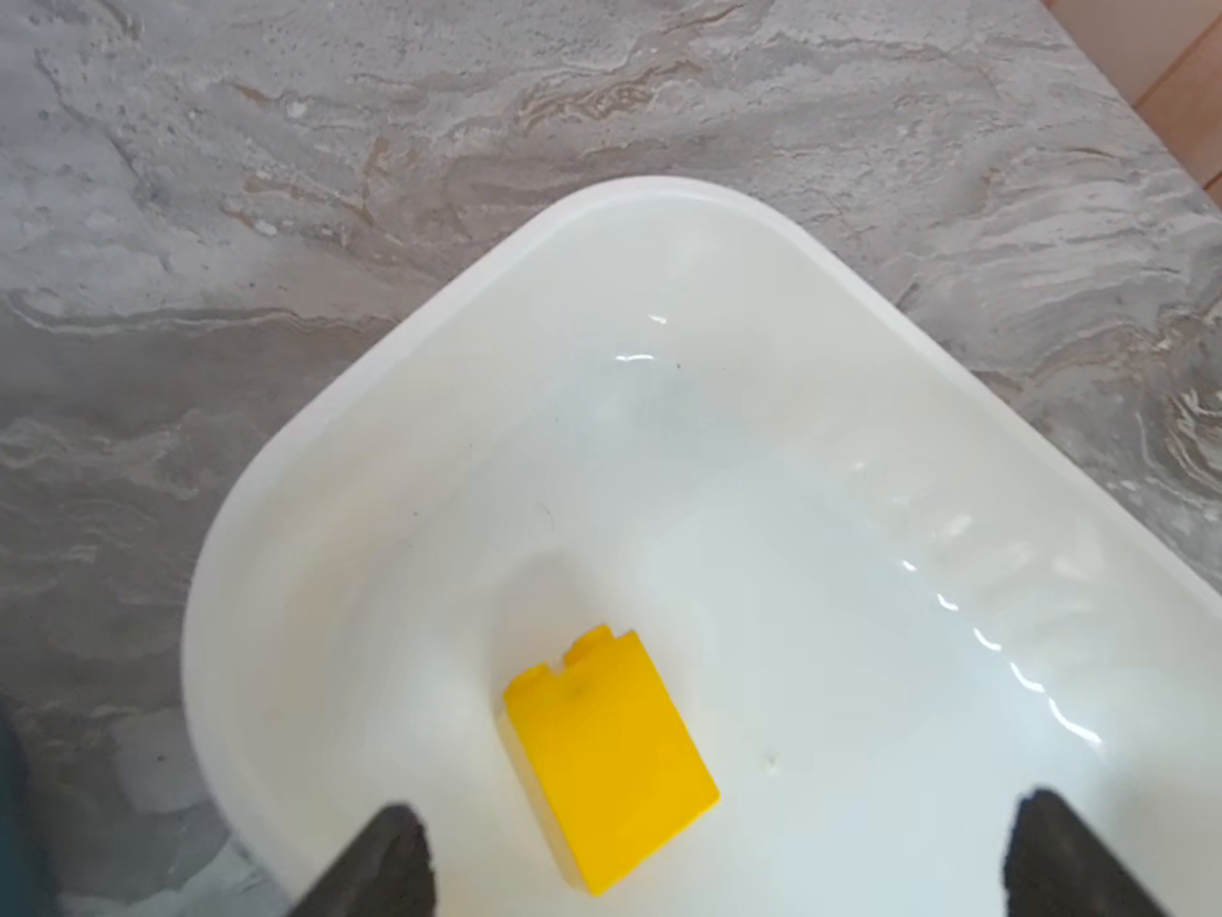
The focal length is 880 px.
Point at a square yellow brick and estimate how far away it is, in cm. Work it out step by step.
Pixel: (607, 744)
Opposite edges: (540, 790), (680, 718)
Size in pixels = sqrt((680 - 540)^2 + (790 - 718)^2) = 157 px
True size: about 3.2 cm
Distance = focal length * true size / size in pixels = 880 * 3.2 / 157 = 17.9 cm
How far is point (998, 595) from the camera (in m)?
0.251
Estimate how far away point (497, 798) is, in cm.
20.1
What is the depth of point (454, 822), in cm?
19.5
